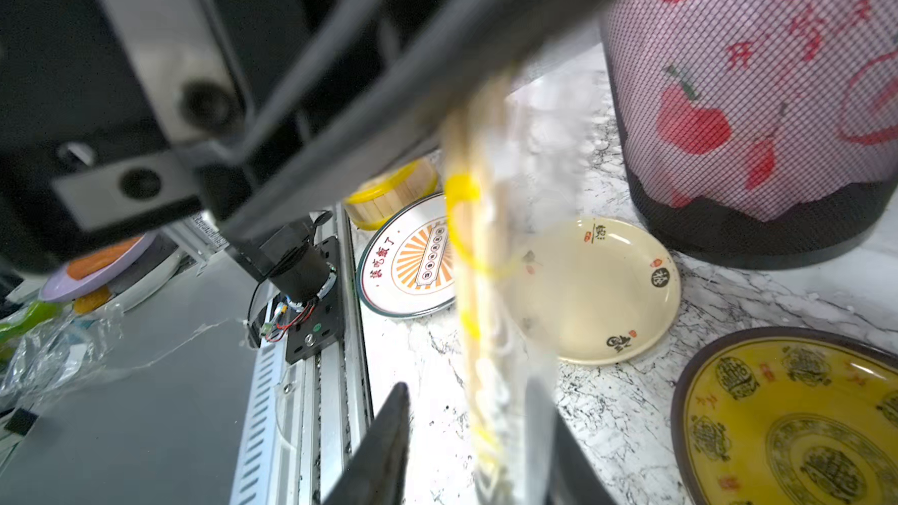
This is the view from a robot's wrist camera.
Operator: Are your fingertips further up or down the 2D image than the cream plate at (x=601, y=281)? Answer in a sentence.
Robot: The fingertips are further down in the 2D image.
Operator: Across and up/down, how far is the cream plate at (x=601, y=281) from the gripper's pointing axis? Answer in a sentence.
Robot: The in-plane displacement from the gripper axis to the cream plate at (x=601, y=281) amounts to 5.0 in right and 4.5 in down.
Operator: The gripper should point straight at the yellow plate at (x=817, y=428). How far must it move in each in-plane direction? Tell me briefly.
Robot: 8.1 in right and 4.3 in down in the tool frame.
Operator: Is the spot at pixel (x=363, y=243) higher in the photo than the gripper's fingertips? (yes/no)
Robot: Yes.
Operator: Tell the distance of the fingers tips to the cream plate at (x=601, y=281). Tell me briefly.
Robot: Estimated at 10.3 in.
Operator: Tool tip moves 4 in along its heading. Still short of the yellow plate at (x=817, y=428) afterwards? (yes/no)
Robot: No
